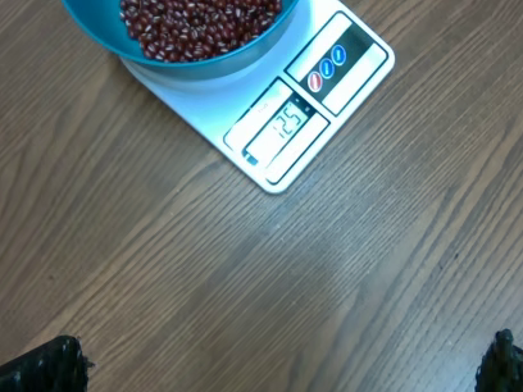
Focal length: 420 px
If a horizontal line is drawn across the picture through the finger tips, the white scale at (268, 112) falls above it.
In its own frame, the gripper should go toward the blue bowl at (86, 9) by 5 inches left and 3 inches up.
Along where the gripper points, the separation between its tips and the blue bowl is 9 inches.
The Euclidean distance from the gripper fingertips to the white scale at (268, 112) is 10 inches.
